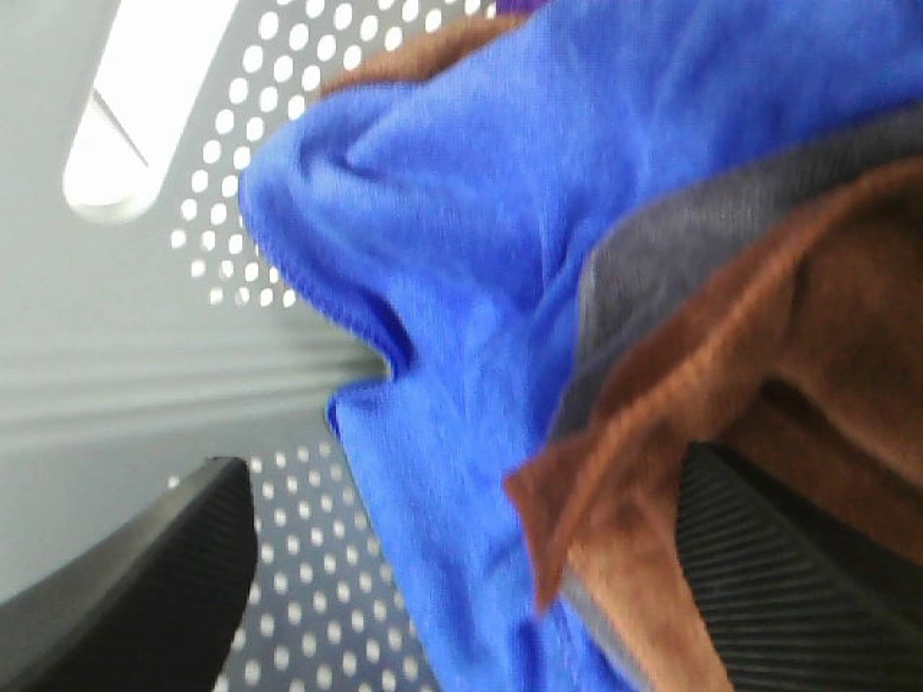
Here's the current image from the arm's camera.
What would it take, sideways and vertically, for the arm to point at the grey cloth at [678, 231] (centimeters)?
5.4 right, then 3.0 up
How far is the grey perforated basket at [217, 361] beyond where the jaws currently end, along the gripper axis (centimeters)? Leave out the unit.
13.5
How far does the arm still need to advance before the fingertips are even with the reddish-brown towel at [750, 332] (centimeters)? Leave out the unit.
1.5
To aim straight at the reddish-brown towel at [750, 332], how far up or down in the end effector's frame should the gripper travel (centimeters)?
2.5 up
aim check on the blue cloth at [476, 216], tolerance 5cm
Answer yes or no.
Yes
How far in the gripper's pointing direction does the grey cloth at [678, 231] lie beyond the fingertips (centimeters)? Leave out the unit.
6.5
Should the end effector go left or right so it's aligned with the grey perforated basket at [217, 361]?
left
